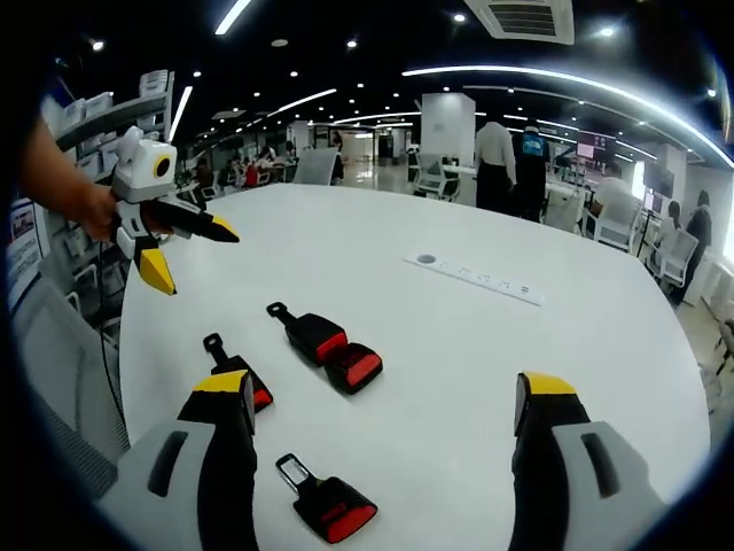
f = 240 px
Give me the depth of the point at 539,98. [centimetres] Depth: 350.5 centimetres.
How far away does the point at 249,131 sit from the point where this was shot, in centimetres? Maybe 534.8 centimetres.
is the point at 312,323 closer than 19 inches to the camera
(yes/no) Yes
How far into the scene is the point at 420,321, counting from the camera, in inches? Estimated at 13.3 inches.
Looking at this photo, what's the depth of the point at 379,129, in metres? About 5.735 metres from the camera.
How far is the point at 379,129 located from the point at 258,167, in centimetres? The distance is about 329.3 centimetres.
